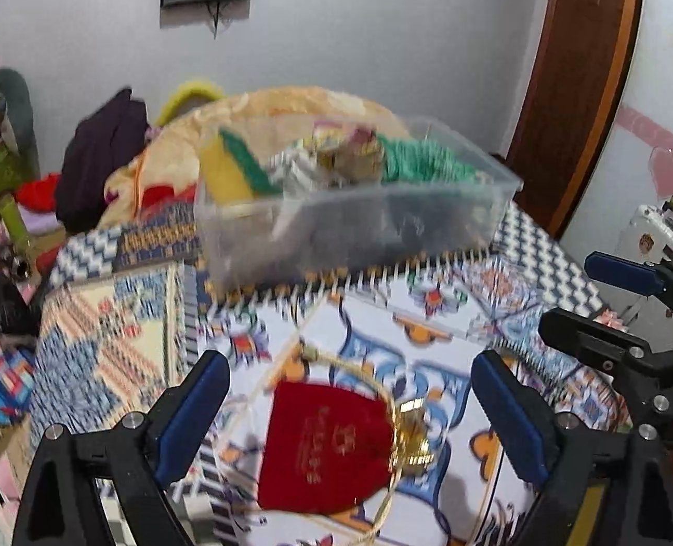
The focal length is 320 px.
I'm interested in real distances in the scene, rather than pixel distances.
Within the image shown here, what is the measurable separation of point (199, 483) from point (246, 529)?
35 millimetres

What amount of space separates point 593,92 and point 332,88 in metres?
1.597

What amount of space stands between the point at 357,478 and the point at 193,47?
1.594m

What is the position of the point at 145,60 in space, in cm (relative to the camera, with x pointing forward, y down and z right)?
(100.7, -94.5, -87.7)

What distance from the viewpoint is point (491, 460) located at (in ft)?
0.476

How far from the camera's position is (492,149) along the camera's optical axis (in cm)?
214.2

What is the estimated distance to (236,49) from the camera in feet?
3.778

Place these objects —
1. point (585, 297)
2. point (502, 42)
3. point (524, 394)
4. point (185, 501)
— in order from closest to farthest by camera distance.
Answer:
point (524, 394), point (185, 501), point (585, 297), point (502, 42)

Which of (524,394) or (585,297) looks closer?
(524,394)

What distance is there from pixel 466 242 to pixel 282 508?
0.816 ft

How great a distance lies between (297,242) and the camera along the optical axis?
21.0cm

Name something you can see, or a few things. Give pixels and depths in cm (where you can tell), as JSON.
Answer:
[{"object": "wooden door", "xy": [584, 76], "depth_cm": 123.5}, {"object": "clear plastic bin", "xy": [351, 221]}, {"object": "red drawstring pouch", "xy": [325, 444], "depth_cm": 14.2}, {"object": "yellow-green sponge", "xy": [234, 172], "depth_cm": 18.2}]

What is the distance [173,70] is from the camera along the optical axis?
3.620 ft

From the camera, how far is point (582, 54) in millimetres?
1168

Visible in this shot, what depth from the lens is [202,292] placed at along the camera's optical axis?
0.733ft

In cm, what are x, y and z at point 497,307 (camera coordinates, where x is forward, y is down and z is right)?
(23.0, 2.8, 12.7)

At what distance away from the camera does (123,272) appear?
23.0 centimetres

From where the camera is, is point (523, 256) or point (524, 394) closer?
point (524, 394)
